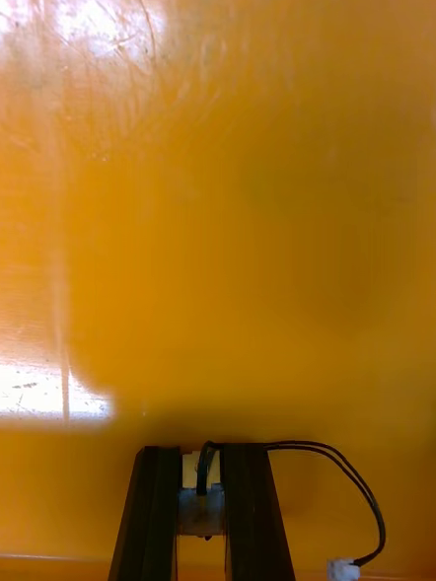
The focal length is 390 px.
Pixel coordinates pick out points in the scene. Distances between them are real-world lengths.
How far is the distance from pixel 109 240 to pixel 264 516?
0.06m

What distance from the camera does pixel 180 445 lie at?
96 mm

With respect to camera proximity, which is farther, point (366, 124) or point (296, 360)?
point (296, 360)

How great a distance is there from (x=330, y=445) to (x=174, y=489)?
40mm

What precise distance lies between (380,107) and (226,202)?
0.03m

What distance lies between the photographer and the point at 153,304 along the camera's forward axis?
0.258 feet

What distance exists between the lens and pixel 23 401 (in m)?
0.09

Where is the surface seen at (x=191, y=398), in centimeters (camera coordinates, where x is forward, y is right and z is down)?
(9.0, -0.6, 2.5)

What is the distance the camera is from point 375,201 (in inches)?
2.78

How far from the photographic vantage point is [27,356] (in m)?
0.08

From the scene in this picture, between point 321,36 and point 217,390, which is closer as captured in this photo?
point 321,36

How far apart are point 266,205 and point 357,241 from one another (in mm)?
19

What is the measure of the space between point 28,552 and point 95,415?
6.0 centimetres

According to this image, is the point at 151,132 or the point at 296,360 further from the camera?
the point at 296,360

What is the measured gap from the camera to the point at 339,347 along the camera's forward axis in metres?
0.09

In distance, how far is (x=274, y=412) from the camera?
0.09 metres

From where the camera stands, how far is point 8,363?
8.4 centimetres

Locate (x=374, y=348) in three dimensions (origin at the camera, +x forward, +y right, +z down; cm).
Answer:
(8.5, 3.4, 1.3)

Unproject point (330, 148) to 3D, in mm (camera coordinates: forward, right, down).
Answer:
(66, 19, -24)

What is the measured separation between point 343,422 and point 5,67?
100mm

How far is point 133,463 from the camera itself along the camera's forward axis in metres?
0.10
